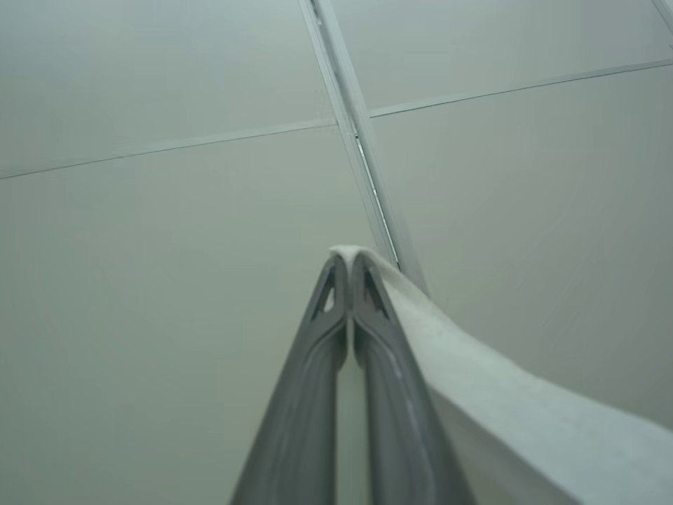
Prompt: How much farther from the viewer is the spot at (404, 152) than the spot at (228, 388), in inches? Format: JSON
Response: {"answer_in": 6.5}

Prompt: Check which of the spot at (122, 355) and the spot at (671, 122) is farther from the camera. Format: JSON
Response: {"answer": "spot at (671, 122)"}

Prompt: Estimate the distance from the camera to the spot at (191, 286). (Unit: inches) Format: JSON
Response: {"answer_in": 24.9}

